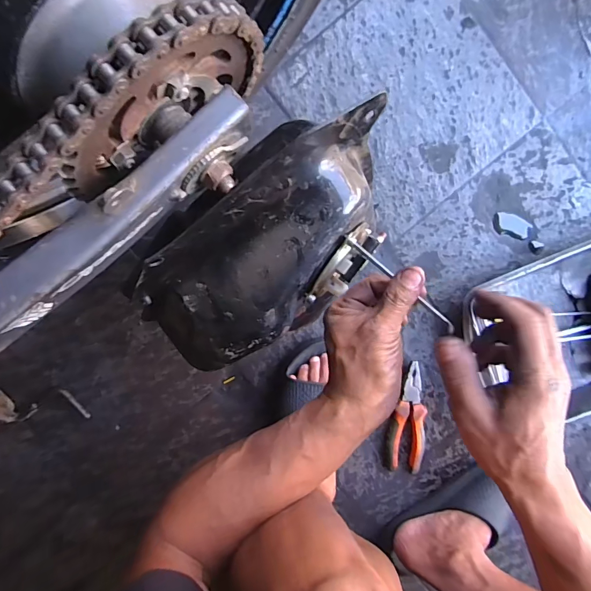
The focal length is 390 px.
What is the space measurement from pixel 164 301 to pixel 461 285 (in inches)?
17.45

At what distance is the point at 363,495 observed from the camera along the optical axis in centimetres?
63.1

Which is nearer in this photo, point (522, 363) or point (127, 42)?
point (127, 42)

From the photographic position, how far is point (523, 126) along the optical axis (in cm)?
58.2

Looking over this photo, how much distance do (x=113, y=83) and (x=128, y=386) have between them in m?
0.51

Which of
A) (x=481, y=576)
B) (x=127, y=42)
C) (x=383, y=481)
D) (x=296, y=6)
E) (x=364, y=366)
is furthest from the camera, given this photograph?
(x=383, y=481)

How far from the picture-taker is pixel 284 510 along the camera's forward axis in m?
0.34

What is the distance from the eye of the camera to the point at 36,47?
210 mm

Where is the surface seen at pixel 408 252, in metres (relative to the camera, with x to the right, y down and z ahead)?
(0.171, -0.064, 0.595)

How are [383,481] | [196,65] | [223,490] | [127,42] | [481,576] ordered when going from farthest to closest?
1. [383,481]
2. [481,576]
3. [223,490]
4. [196,65]
5. [127,42]

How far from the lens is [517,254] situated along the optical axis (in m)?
0.60

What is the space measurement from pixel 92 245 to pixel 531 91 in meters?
0.64

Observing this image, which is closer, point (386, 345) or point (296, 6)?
point (386, 345)

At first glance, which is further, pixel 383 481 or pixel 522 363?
pixel 383 481

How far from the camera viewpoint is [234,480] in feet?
1.10

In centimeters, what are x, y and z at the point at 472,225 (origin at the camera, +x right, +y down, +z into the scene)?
(26.6, -10.5, 59.2)

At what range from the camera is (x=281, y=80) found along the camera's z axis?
1.840 ft

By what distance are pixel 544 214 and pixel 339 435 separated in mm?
499

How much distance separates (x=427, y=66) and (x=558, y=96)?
200mm

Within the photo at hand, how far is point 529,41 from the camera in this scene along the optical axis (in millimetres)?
573

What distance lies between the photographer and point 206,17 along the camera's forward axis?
198 mm

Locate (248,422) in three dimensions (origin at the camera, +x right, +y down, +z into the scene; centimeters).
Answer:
(-7.4, 20.0, 61.8)

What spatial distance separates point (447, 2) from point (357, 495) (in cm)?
74.8
